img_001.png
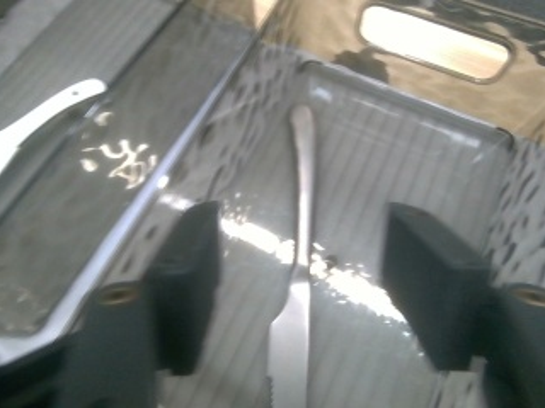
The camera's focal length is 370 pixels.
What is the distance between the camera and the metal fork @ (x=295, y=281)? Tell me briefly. I'd say 20.9 centimetres.
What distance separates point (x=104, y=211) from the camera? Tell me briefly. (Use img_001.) Maybe 20.9 centimetres.
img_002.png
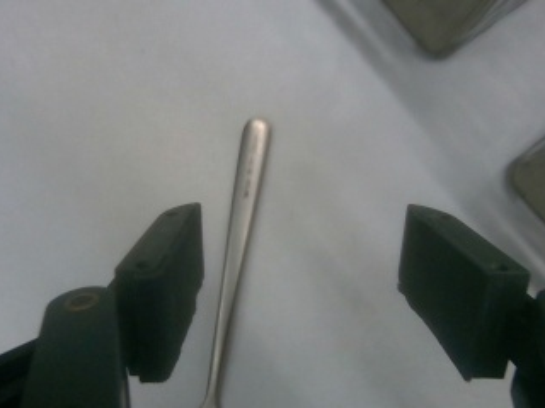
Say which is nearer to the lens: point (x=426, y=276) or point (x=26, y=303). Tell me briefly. Point (x=426, y=276).
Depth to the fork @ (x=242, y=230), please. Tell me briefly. 16.7 centimetres from the camera.
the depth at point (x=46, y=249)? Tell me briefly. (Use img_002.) 17.1 centimetres from the camera.
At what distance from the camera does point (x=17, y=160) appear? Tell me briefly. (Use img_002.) Roughly 17.6 centimetres from the viewpoint.
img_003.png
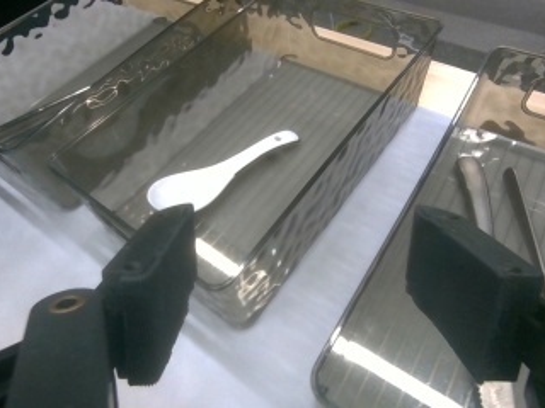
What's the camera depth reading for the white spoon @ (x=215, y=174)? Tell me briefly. Somewhere near 29.3 centimetres.
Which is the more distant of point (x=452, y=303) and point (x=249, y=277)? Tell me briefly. Point (x=249, y=277) sits farther back.
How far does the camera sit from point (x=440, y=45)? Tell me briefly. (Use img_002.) Roughly 16.4 centimetres.
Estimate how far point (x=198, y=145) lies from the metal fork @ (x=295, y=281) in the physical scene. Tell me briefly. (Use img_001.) I get 9.5 centimetres.
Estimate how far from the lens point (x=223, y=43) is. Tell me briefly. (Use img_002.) Roughly 17.9 centimetres from the viewpoint.
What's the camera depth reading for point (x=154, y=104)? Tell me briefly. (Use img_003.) Looks like 28.1 centimetres.
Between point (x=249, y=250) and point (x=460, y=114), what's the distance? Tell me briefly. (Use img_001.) It's about 16.2 centimetres.
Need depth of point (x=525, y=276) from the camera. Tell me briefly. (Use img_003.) Depth: 6.7 centimetres.
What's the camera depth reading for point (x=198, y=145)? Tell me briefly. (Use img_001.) Somewhere near 16.4 centimetres.
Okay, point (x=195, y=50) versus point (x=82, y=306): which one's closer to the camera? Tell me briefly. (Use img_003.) Point (x=82, y=306) is closer.
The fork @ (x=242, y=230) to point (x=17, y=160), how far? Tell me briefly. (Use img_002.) My estimate is 11.5 centimetres.
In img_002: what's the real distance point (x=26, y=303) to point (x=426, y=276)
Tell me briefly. It comes to 17.3 centimetres.
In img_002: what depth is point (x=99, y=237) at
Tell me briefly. Somewhere near 17.1 centimetres.
